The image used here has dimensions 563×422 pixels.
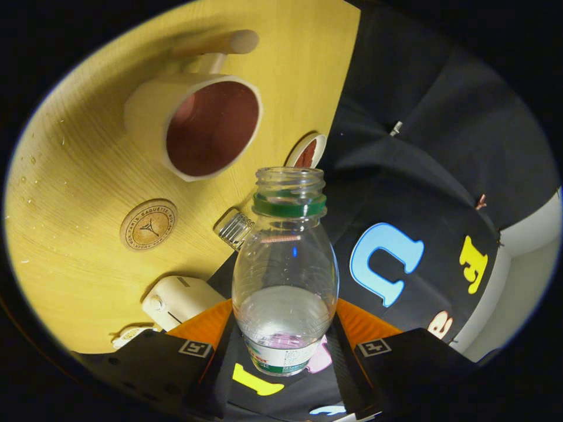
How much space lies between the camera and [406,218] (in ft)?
2.41

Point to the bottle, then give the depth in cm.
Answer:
(285,275), 8.1 cm

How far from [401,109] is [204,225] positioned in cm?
106.8

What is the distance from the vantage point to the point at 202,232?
35.9 centimetres

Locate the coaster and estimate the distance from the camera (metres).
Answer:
(148, 225), 0.208 metres

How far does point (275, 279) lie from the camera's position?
0.08 m

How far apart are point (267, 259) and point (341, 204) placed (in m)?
0.72

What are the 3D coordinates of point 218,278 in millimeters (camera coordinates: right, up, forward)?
(-227, -272, 623)

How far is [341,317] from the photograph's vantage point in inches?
3.72

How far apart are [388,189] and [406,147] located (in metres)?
0.35

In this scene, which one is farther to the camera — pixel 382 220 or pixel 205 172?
pixel 382 220

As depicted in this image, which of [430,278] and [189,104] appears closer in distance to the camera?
[189,104]

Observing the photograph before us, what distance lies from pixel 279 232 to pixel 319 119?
535mm

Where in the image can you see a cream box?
(177, 300)

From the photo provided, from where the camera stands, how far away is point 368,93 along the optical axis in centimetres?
75.6

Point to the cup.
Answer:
(199,126)

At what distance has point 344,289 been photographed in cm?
61.2

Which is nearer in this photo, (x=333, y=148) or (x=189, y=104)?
(x=189, y=104)

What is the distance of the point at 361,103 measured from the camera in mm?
831

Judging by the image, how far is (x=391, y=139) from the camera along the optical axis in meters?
0.87

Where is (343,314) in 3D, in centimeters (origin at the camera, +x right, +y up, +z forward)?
(3.8, -7.2, 9.7)
